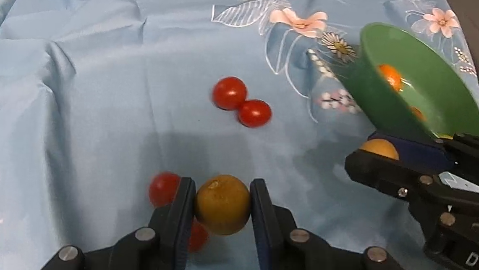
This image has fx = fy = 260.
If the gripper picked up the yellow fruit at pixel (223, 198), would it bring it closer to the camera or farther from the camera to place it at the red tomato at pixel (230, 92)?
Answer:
farther
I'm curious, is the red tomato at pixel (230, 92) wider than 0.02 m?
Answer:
Yep.
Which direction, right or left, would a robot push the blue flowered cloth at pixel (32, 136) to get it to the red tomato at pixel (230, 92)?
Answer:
right
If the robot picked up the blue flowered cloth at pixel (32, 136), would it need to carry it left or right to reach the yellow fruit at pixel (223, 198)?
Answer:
right
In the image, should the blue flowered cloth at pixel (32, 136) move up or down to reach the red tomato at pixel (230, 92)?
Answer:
up
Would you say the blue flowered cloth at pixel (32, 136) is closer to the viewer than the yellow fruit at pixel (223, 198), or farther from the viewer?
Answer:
farther
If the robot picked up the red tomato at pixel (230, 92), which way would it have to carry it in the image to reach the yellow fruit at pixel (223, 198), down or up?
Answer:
down
